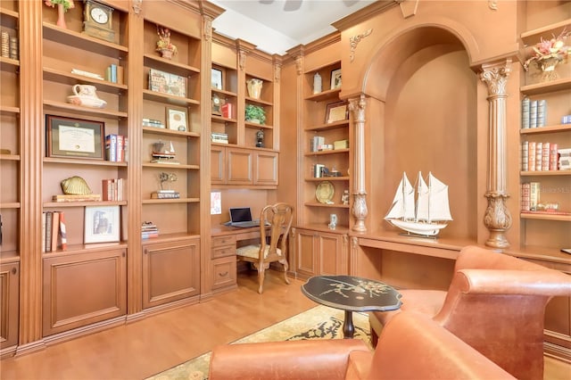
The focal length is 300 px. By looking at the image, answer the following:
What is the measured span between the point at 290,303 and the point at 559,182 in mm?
2778

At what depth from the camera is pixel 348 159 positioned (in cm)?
420

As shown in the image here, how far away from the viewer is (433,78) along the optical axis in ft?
11.3

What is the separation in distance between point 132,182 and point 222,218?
1.55 meters

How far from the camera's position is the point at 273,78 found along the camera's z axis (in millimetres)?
4594

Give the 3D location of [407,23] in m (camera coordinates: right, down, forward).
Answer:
(1.30, -1.77, 3.18)

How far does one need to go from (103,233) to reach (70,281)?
506 mm

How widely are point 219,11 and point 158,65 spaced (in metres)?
0.96

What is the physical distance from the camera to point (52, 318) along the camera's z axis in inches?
98.1

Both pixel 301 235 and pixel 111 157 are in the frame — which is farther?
pixel 301 235

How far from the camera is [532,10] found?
2684mm

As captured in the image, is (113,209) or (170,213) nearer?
(113,209)

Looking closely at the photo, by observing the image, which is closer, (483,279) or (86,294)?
(483,279)

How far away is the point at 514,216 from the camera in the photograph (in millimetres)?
2607

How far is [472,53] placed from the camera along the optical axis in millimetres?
2752

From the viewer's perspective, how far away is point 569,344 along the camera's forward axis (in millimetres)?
2260

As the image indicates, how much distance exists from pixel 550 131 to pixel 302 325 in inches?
109

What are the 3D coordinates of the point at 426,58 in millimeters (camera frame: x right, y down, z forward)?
(1655, -1540, 3496)

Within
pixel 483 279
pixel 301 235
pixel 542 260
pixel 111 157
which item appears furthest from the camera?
pixel 301 235

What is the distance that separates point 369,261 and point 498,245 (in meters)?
1.41

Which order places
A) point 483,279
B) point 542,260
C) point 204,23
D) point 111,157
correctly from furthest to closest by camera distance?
point 204,23 > point 111,157 > point 542,260 > point 483,279

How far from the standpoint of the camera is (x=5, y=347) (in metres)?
2.28

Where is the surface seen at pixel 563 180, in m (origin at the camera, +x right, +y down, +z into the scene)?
(2.40, -0.08, 2.57)
